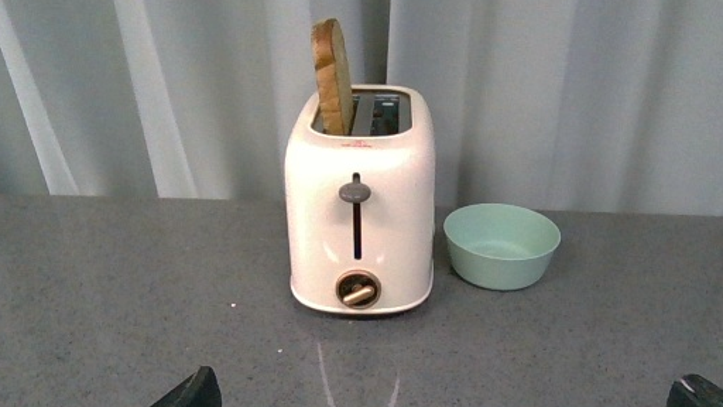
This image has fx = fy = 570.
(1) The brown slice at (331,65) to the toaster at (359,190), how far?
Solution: 5.0 inches
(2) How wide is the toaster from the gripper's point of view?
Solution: 4.9 inches
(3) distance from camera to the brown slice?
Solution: 18.8 inches
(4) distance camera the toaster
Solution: 16.9 inches
